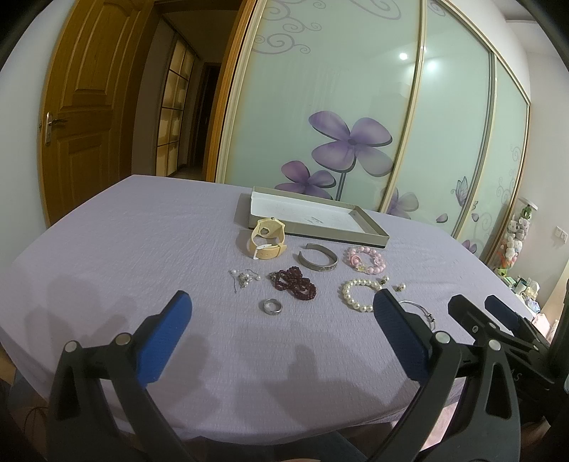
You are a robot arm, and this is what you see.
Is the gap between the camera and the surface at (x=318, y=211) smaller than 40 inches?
Yep.
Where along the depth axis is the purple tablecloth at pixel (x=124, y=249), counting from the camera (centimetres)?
25.0 centimetres.
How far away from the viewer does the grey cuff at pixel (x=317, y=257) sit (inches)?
13.9 inches.
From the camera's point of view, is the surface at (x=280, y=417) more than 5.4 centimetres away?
Yep.
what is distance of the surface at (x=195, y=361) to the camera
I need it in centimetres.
15.2 centimetres.
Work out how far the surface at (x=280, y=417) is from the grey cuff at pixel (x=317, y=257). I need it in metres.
0.257 metres.
